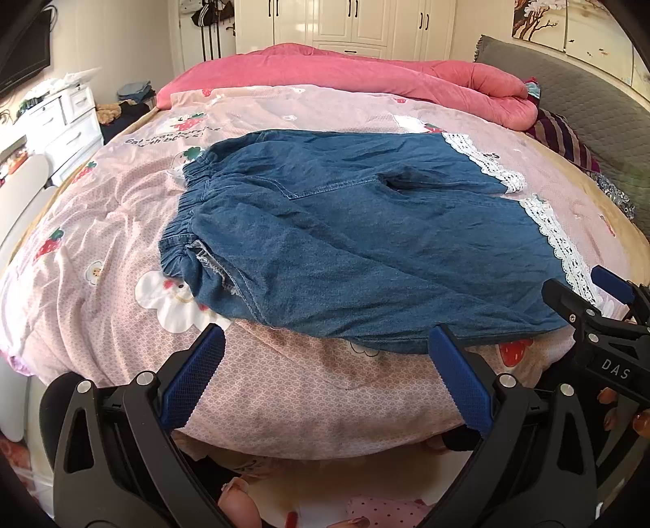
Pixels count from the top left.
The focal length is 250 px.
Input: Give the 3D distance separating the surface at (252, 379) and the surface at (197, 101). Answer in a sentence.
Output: The distance separating the surface at (252, 379) and the surface at (197, 101) is roughly 823 mm.
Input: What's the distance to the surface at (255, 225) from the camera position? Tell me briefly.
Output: The depth of the surface at (255, 225) is 186 mm.
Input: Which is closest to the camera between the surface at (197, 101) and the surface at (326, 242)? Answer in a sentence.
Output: Measured from the camera, the closer of the surface at (197, 101) and the surface at (326, 242) is the surface at (326, 242).
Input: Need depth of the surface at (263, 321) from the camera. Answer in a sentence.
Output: The image puts the surface at (263, 321) at a depth of 163 mm.
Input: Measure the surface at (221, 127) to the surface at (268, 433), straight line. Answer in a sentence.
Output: Measured point to point, the surface at (221, 127) and the surface at (268, 433) are 518 mm apart.
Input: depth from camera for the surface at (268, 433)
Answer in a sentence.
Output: The range from the camera to the surface at (268, 433) is 150 mm.
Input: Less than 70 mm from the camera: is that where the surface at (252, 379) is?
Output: No
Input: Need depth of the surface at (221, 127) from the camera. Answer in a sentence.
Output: Along the camera's viewing axis, the surface at (221, 127) is 432 mm out.
